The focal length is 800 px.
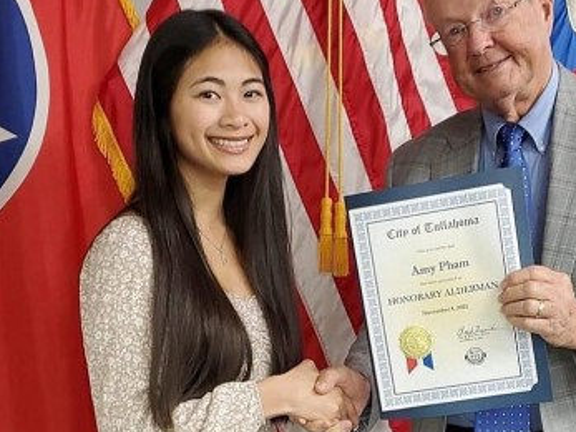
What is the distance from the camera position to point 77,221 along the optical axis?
5.43ft

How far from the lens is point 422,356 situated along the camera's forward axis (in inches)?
40.2

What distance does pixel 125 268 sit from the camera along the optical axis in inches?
41.8

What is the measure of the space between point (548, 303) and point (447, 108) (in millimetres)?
864

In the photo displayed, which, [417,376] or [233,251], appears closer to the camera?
[417,376]

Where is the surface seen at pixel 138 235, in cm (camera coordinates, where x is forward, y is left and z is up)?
(108, 20, -3)

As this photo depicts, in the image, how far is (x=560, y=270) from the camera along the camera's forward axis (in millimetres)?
1046

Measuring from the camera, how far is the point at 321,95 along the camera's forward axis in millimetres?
1711

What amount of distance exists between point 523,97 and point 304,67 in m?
0.66

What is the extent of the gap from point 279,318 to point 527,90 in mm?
494

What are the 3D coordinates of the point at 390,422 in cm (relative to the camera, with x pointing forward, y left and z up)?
(171, -22, -45)

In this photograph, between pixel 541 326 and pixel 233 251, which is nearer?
pixel 541 326

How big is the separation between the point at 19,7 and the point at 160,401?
0.94m

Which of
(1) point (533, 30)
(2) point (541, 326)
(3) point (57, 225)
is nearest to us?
(2) point (541, 326)

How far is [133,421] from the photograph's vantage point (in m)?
1.04

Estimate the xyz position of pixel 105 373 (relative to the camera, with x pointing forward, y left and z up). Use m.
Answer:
(1.06, 0.24, -0.21)

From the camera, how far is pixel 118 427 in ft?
3.46

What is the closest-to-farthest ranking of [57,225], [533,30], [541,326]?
[541,326] → [533,30] → [57,225]

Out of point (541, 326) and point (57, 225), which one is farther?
point (57, 225)

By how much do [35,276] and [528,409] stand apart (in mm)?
1013

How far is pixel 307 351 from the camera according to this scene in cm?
170

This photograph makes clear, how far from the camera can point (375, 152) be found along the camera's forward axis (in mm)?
1700

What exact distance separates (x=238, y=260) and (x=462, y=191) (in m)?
0.39
